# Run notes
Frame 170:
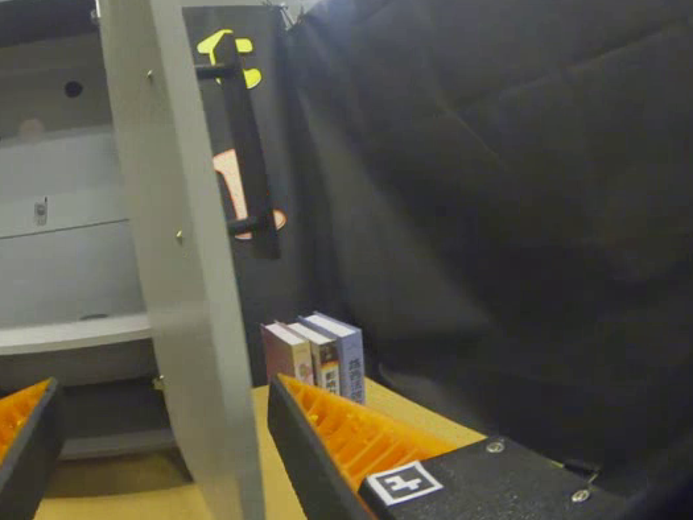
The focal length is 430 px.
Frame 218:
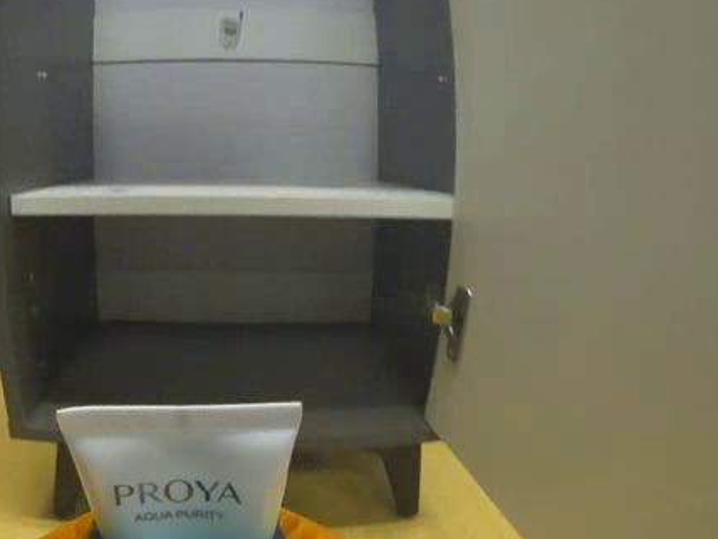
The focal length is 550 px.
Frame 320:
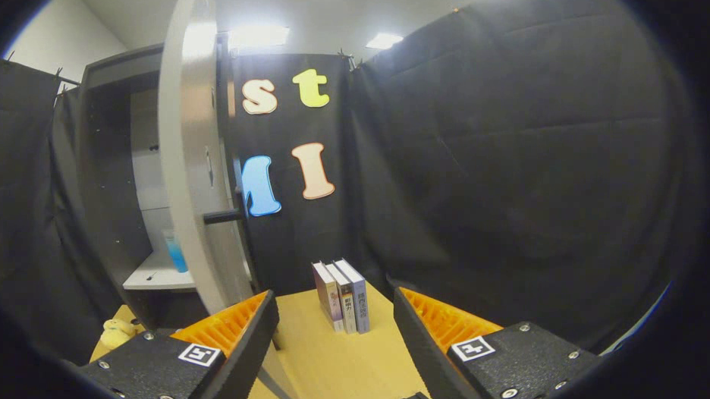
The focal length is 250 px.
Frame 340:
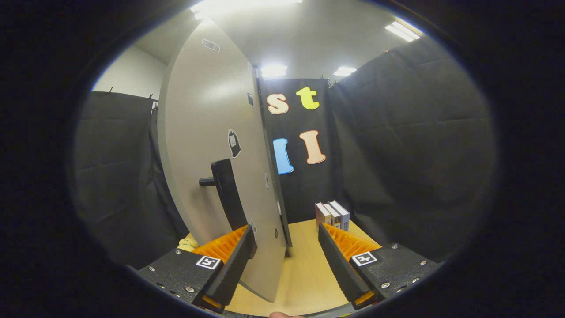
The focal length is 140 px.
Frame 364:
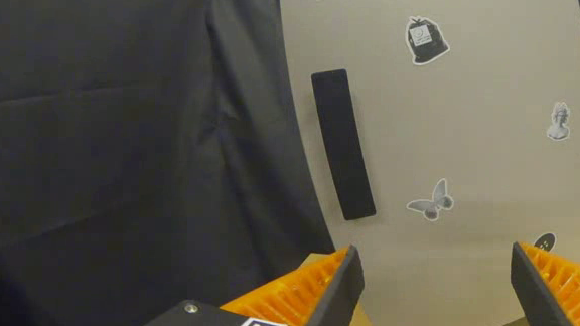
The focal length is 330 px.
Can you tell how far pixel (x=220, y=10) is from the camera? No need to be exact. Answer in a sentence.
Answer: The depth is 118 cm.
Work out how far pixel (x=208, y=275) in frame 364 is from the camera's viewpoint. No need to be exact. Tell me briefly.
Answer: Roughly 106 cm from the viewpoint.
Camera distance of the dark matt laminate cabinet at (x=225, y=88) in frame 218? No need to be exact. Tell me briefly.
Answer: 60 cm from the camera.
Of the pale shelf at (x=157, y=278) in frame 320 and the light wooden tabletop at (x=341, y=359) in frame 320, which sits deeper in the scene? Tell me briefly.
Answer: The light wooden tabletop, by depth.
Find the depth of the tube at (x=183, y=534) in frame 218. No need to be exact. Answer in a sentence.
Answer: The depth is 10 cm.
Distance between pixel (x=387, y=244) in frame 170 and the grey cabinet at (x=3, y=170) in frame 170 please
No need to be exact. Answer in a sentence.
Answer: The distance is about 99 cm.
